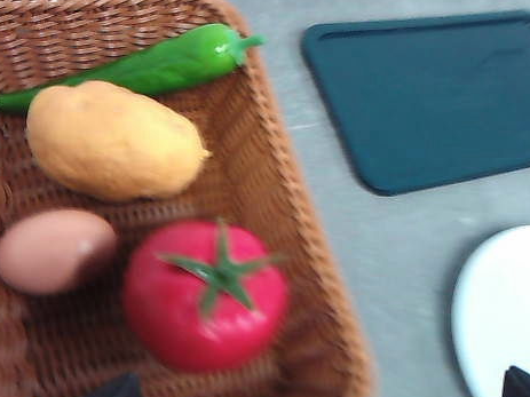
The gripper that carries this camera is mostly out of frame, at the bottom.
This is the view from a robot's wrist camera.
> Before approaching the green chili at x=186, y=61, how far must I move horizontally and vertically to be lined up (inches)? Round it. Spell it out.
left by three inches; up by three inches
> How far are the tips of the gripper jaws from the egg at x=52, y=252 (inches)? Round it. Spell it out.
eight inches
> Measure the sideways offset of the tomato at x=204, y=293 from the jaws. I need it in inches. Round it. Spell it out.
left by two inches
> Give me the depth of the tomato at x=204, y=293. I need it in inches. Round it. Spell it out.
ten inches
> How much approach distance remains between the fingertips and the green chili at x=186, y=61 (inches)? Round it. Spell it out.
nine inches
